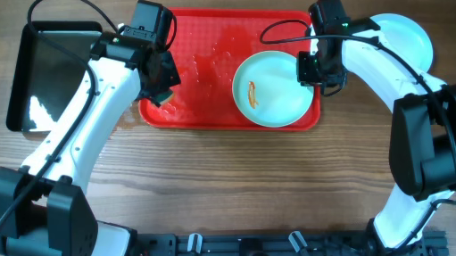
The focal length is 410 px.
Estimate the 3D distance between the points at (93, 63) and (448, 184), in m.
0.466
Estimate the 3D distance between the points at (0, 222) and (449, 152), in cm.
50.9
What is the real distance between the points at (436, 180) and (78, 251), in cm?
41.7
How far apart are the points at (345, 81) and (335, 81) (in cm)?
2.1
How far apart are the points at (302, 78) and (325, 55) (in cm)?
13.6
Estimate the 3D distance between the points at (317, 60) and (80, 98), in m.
0.459
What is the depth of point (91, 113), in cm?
47.5
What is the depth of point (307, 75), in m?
0.820
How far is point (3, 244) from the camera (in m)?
0.438
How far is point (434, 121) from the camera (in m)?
0.517
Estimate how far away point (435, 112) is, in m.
0.508
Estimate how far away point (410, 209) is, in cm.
55.6
